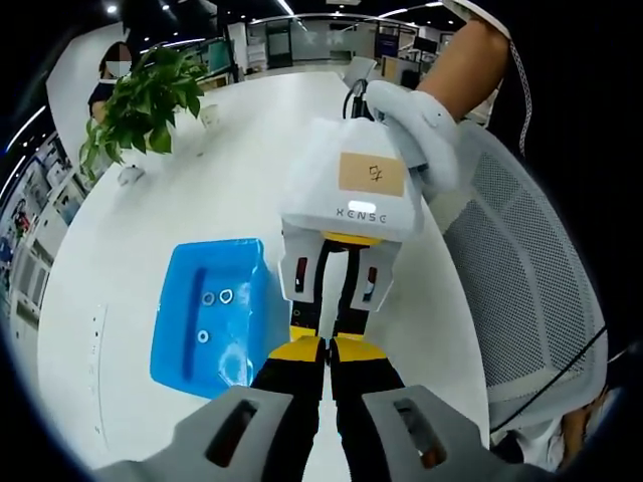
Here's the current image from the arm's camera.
The range from the camera to the point at (161,185) is 39.3 centimeters.
Of the point at (232,190) and the point at (290,236), the one farther from the camera is the point at (232,190).
Measured in 3D, the distance from the point at (430,370) to the point at (232,190) is 41.2 centimeters.
From the viewpoint of this photo, the point at (430,370) is 18.1 centimeters away.
From the lens, the point at (144,262) is about 26.5 centimeters away.
Of the point at (438,377) and the point at (143,264), the camera is farther from the point at (143,264).
